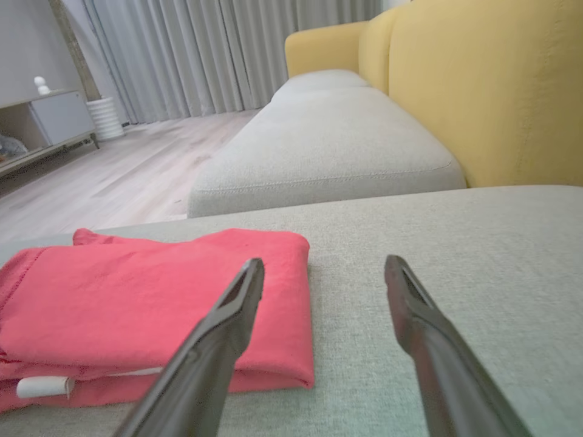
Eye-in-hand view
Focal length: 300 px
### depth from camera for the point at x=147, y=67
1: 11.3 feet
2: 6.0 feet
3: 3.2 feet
1

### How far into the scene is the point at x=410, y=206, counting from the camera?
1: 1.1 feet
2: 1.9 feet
1

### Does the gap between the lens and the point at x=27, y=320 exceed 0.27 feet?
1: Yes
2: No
1

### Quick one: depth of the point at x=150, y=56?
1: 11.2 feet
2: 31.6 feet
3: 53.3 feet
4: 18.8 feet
1

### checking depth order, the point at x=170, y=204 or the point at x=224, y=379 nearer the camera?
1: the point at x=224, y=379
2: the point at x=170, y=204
1

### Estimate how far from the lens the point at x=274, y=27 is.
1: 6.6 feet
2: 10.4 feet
2

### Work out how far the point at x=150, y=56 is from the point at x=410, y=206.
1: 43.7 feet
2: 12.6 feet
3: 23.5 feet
2

